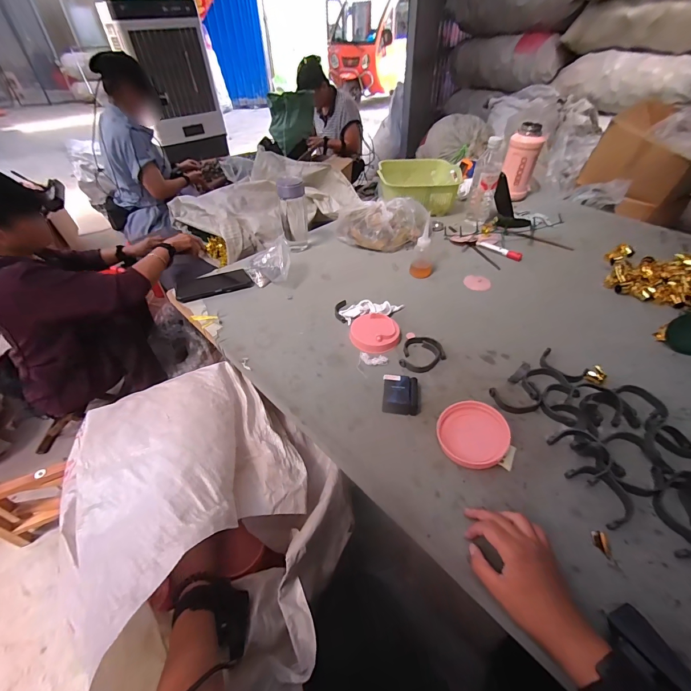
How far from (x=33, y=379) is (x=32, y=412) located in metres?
0.224

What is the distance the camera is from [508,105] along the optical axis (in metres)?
2.213

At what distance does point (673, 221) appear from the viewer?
188.3 cm

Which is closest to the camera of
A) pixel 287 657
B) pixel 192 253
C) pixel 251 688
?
pixel 251 688

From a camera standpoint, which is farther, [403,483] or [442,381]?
[442,381]

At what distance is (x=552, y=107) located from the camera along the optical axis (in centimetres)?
219.1

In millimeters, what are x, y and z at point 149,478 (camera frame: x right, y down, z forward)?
(-253, 171, 445)

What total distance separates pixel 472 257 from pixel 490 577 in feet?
2.379

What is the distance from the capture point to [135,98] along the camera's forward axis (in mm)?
1528

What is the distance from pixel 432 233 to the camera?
0.987 meters

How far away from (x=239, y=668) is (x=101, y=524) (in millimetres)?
244

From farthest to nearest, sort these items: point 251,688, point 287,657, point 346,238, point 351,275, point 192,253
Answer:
point 192,253 > point 346,238 > point 351,275 > point 287,657 > point 251,688

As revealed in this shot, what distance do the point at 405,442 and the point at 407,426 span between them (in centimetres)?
3.0

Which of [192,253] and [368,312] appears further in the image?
[192,253]

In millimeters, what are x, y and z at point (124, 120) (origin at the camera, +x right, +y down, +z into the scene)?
(-925, -942, 1447)

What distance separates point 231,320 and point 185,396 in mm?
207

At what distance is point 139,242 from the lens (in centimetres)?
127.8

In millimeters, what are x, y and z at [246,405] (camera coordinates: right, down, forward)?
(-177, 107, 617)

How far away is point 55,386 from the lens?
107.9 centimetres

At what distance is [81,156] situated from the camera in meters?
1.764

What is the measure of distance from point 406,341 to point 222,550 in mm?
461

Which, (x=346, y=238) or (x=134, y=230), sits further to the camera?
(x=134, y=230)

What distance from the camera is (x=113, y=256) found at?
4.177 ft
